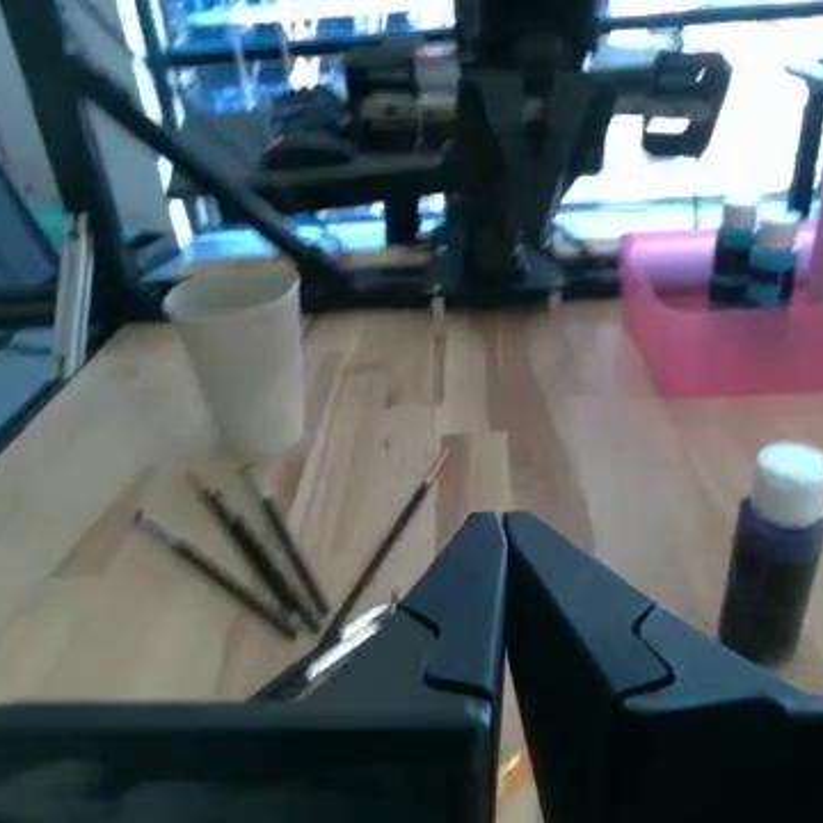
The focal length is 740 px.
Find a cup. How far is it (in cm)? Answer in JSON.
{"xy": [222, 323], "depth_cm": 43.1}
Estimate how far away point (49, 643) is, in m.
0.36
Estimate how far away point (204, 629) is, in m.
0.36
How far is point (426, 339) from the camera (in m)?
0.63
